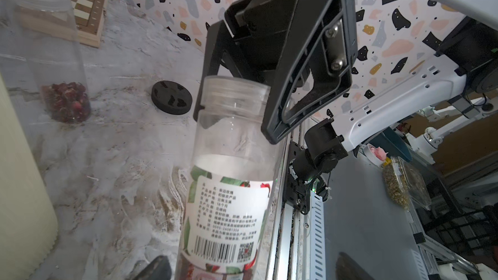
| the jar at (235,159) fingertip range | 5.5 cm |
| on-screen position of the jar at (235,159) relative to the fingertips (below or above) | above |
